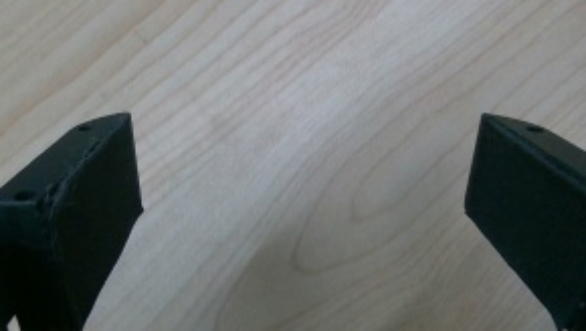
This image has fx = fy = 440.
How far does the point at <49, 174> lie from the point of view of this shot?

7.2 centimeters

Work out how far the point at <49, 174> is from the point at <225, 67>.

8.7 centimeters

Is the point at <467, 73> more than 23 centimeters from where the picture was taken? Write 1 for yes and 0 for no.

0

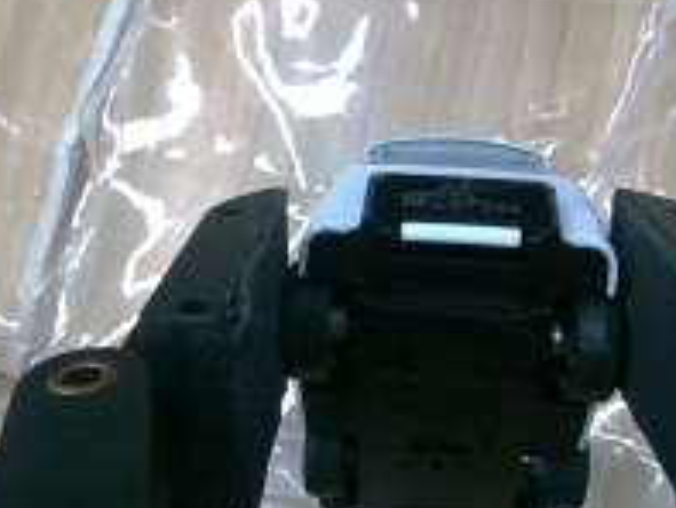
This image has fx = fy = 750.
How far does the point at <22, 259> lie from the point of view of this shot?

31.0 centimeters

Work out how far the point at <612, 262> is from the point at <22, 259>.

26.5 centimeters

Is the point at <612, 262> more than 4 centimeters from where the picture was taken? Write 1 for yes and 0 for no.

1

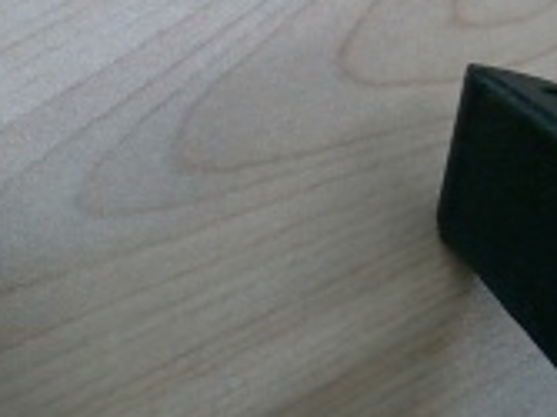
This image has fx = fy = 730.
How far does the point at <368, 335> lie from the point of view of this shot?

10.1 centimeters

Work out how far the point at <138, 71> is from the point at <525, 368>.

6.6 centimeters

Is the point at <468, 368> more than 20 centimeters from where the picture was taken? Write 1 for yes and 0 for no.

0

